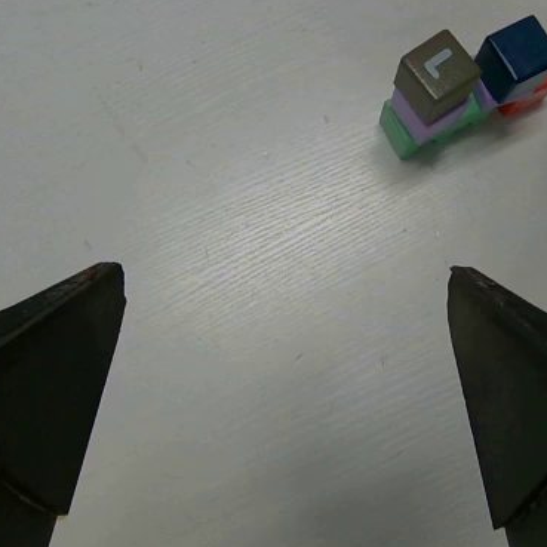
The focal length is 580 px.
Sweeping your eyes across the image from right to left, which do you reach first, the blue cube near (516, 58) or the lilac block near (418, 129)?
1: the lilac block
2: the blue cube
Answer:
2
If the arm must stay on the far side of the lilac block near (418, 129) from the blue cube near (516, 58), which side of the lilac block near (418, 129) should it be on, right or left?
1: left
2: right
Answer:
1
